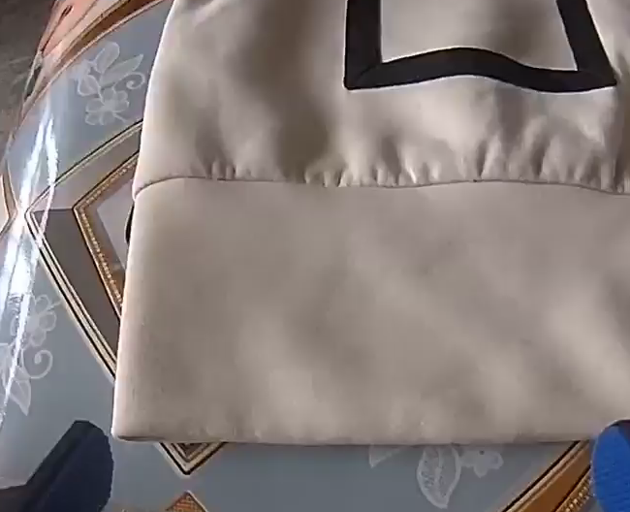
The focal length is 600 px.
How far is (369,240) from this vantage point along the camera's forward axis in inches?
5.49

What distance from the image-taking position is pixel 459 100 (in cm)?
14.8

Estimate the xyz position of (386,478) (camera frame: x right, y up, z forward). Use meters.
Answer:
(0.021, -0.067, 0.171)

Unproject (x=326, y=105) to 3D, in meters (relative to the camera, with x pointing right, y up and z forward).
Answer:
(0.003, 0.040, 0.155)

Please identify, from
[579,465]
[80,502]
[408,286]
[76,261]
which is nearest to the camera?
[80,502]

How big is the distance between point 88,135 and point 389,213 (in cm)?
16.4

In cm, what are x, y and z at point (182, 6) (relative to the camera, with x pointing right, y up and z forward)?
(-4.4, 8.2, 18.0)

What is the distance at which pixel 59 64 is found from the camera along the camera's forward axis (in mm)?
289

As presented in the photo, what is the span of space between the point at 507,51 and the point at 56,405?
7.29 inches

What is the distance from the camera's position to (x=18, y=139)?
0.274 meters

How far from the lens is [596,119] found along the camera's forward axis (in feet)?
0.470

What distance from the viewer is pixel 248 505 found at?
0.566ft

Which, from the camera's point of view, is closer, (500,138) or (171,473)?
(500,138)

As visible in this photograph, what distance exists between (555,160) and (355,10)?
8.0 cm

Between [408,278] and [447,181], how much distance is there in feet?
0.086

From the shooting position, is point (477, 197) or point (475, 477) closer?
point (477, 197)

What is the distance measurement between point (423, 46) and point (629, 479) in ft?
0.421

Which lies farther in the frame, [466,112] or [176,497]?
[176,497]

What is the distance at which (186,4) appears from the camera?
0.592ft

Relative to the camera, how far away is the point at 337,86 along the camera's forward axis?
159 mm

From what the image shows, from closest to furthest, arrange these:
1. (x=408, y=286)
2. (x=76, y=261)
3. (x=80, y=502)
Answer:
(x=80, y=502), (x=408, y=286), (x=76, y=261)

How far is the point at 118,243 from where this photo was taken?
0.707 feet

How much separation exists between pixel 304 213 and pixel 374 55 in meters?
0.056
